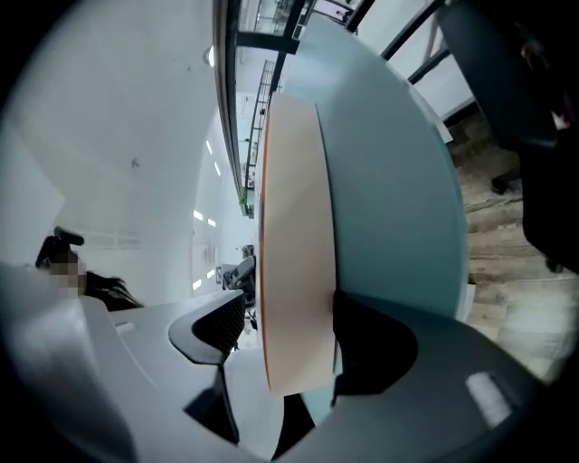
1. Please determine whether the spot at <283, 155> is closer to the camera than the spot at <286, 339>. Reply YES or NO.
NO
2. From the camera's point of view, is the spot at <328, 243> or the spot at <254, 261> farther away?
The spot at <254, 261>
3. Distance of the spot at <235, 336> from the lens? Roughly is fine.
7 cm
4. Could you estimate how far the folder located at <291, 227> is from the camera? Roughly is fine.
9 cm
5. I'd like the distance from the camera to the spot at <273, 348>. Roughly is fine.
7 cm
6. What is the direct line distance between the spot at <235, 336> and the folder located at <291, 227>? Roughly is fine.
8 cm
